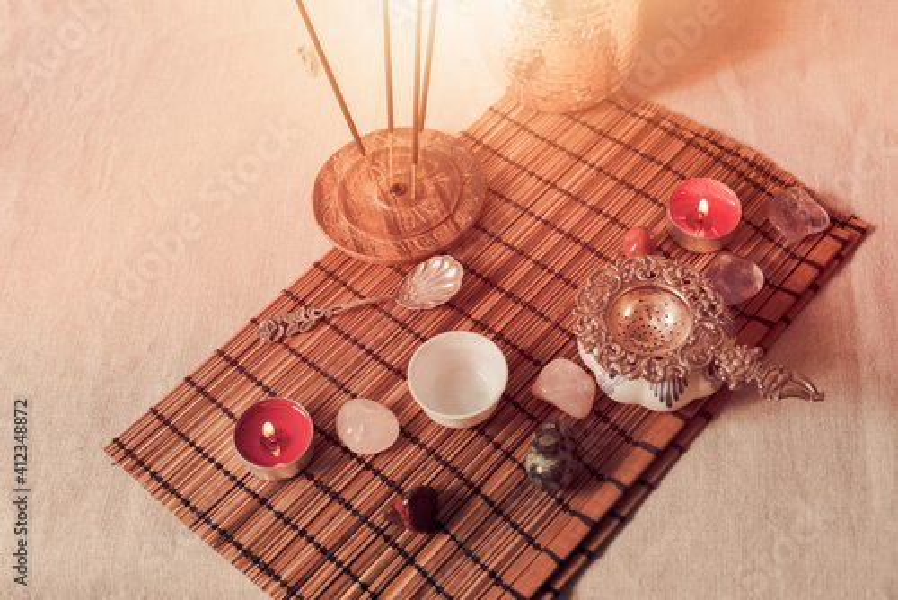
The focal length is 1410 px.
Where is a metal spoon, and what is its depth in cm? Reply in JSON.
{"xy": [406, 295], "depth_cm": 70.1}
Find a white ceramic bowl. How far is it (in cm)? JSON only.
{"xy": [458, 378], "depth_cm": 67.0}
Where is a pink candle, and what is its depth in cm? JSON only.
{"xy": [275, 439], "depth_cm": 65.8}
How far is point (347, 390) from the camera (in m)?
0.68
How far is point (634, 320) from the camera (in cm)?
64.9
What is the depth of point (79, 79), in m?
0.82
